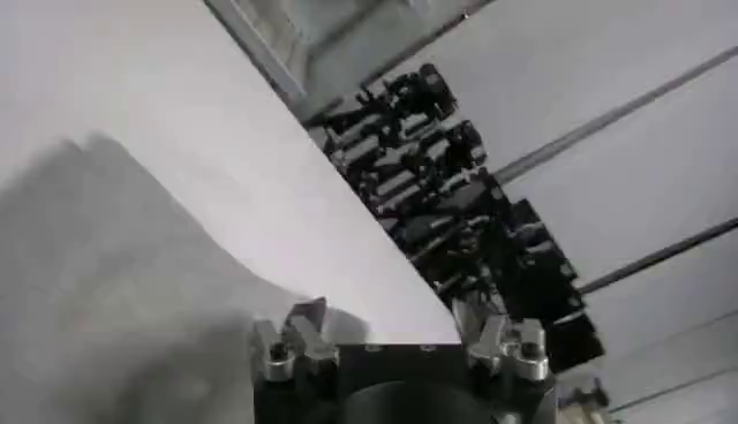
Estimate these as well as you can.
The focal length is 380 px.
Tell me which of the spot at [195, 161] and the spot at [465, 220] is more distant from the lens. -> Out of the spot at [195, 161] and the spot at [465, 220], the one further from the camera is the spot at [465, 220].
Is the spot at [426, 39] nearer to the camera than the spot at [566, 320], or the other way round? -> For the spot at [566, 320] versus the spot at [426, 39], closer to the camera is the spot at [426, 39].
depth of the spot at [529, 308]
Report lengths in meters. Round it. -> The depth of the spot at [529, 308] is 1.7 m.
